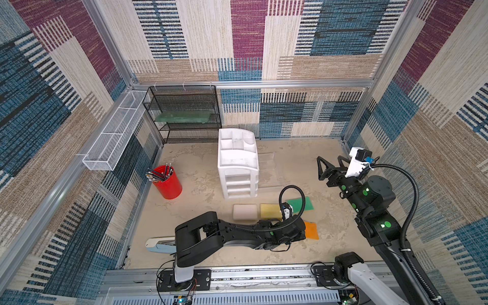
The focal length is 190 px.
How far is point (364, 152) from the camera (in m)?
0.531
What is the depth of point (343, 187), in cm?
58.0
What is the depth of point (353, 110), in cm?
111.7
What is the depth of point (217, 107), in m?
1.052
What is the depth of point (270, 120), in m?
1.167
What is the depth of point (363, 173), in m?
0.555
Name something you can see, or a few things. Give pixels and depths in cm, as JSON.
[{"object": "green board on shelf", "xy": [203, 117], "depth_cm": 95.1}]
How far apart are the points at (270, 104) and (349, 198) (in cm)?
69.3
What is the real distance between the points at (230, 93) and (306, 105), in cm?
43.3
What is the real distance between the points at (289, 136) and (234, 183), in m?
0.584
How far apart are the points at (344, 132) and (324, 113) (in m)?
0.218
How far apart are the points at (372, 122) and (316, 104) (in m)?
0.303
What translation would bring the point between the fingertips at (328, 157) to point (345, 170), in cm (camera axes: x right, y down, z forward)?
1.0, 3.9, -9.3
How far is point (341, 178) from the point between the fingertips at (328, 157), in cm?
10.3
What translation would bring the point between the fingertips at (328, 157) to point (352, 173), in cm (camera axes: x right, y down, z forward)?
3.5, 5.0, -8.5
